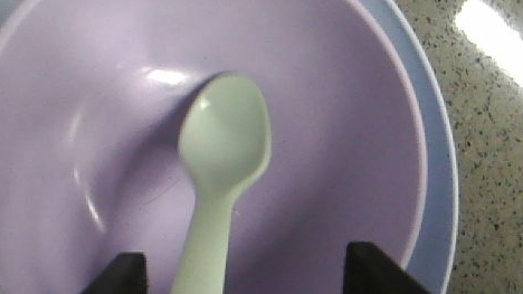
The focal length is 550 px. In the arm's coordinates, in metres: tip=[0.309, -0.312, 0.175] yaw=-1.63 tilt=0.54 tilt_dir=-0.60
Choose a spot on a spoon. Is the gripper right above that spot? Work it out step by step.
Spoon: at (225, 138)
Where the gripper would land: (206, 262)
Gap right in the picture: about 0.019 m
Gap up in the picture: about 0.039 m
Picture right, in the arm's axes = (cos(yaw), sin(yaw)) = (cos(-1.63), sin(-1.63)) = (-0.059, -0.998)
Picture up, in the arm's axes = (-sin(yaw), cos(yaw)) = (0.998, -0.059)
Move = gap right * picture right + gap up * picture up = 0.019 * (-0.059, -0.998) + 0.039 * (0.998, -0.059) = (0.038, -0.021) m
Target = tip + move = (0.309, -0.312) + (0.038, -0.021) = (0.347, -0.333) m
Distance to move = sqrt(0.038^2 + (-0.021)^2) = 0.043 m
Lined up (within 0.02 m)? 0.043 >= 0.02, so no
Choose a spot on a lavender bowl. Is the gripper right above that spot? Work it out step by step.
Lavender bowl: at (91, 76)
Where the gripper would land: (206, 262)
Gap right in the picture: about -0.030 m
Gap up in the picture: about 0.058 m
Picture right, in the arm's axes = (cos(yaw), sin(yaw)) = (cos(-1.63), sin(-1.63)) = (-0.059, -0.998)
Picture up, in the arm's axes = (-sin(yaw), cos(yaw)) = (0.998, -0.059)
Move = gap right * picture right + gap up * picture up = -0.030 * (-0.059, -0.998) + 0.058 * (0.998, -0.059) = (0.060, 0.027) m
Target = tip + move = (0.309, -0.312) + (0.060, 0.027) = (0.369, -0.285) m
Distance to move = sqrt(0.060^2 + 0.027^2) = 0.066 m
Lined up (within 0.02 m)? 0.066 >= 0.02, so no
